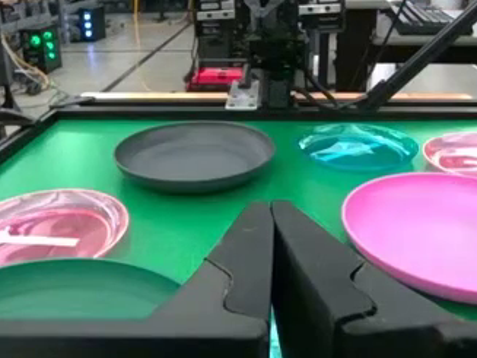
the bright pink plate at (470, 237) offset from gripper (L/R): right: 20.4 cm
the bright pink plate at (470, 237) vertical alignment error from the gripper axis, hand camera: down: 15.9 cm
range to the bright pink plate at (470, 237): 41.3 cm
